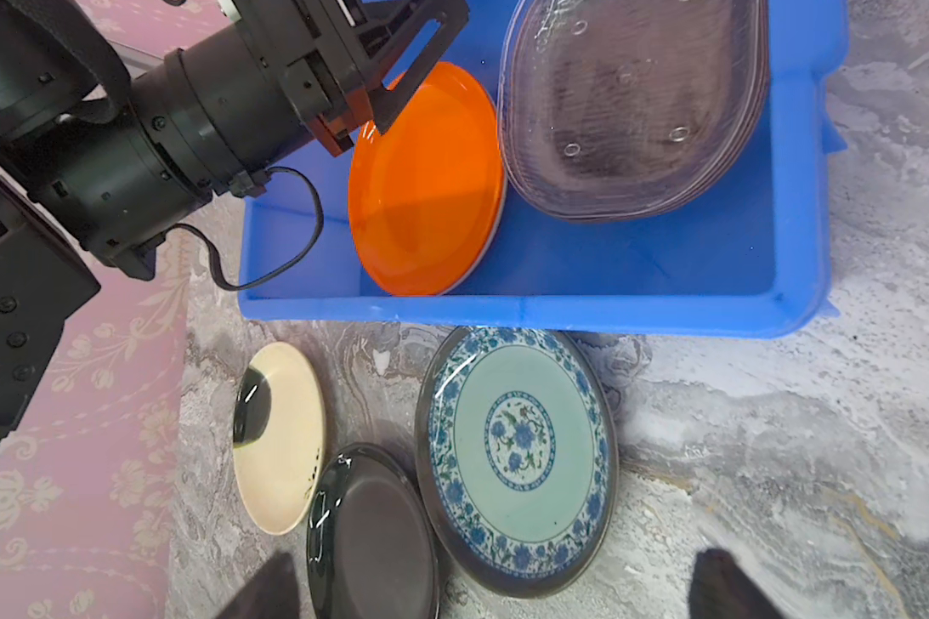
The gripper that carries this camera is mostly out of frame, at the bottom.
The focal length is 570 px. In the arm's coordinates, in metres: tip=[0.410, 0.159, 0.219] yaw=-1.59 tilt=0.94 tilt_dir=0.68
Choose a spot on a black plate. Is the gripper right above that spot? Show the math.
Black plate: pixel (372, 571)
Spot straight below the gripper: (805, 466)
Error right in the image ≈ -0.288 m
Error up in the image ≈ -0.093 m
Image right, in the arm's axes = (cos(yaw), sin(yaw)) = (cos(-1.59), sin(-1.59)) = (-0.019, -1.000)
Image up, in the arm's axes = (-sin(yaw), cos(yaw)) = (1.000, -0.019)
Move = error right × image right + error up × image up = -0.288 × (-0.019, -1.000) + (-0.093) × (1.000, -0.019) = (-0.088, 0.290) m
Target = tip + move = (0.410, 0.159) + (-0.088, 0.290) = (0.322, 0.449) m
Length of the move = √((-0.088)² + 0.290²) = 0.303 m
Lined up (within 0.02 m)? 0.303 ≥ 0.02, so no
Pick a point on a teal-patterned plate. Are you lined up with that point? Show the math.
Teal-patterned plate: pixel (513, 457)
Spot straight below the gripper: (805, 466)
Error right in the image ≈ -0.160 m
Error up in the image ≈ -0.009 m
Image right, in the arm's axes = (cos(yaw), sin(yaw)) = (cos(-1.59), sin(-1.59)) = (-0.019, -1.000)
Image up, in the arm's axes = (-sin(yaw), cos(yaw)) = (1.000, -0.019)
Move = error right × image right + error up × image up = -0.160 × (-0.019, -1.000) + (-0.009) × (1.000, -0.019) = (-0.006, 0.160) m
Target = tip + move = (0.410, 0.159) + (-0.006, 0.160) = (0.404, 0.319) m
Length of the move = √((-0.006)² + 0.160²) = 0.160 m
Lined up (within 0.02 m)? 0.160 ≥ 0.02, so no
